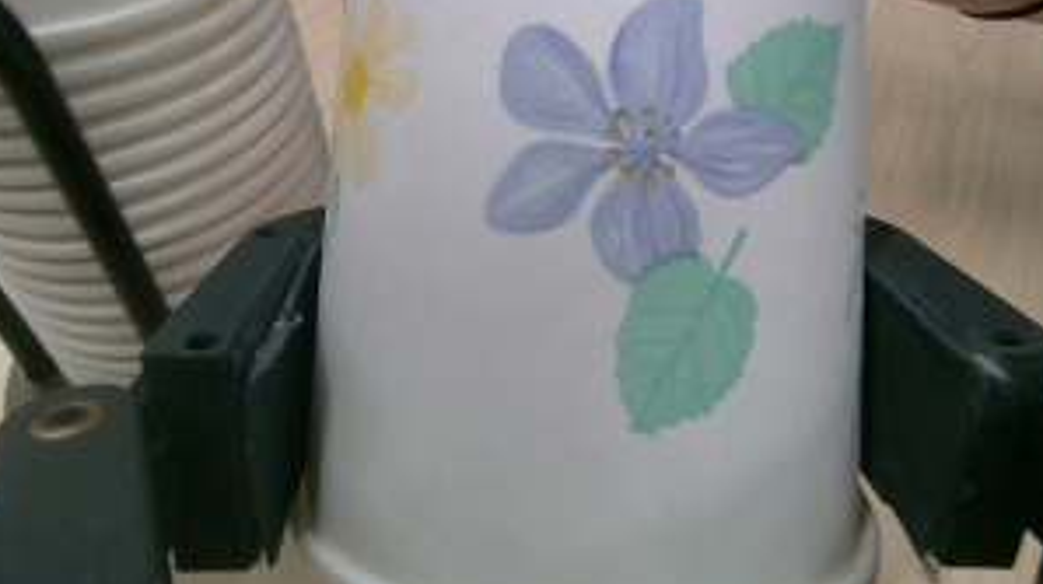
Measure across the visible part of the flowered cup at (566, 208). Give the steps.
True size ~ 4.5 cm
Edge pixels: (330, 208), (859, 208)
Size in pixels = 859 - 330 = 529 px
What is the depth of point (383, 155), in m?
0.062
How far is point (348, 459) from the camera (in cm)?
6.4
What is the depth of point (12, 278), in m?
0.143
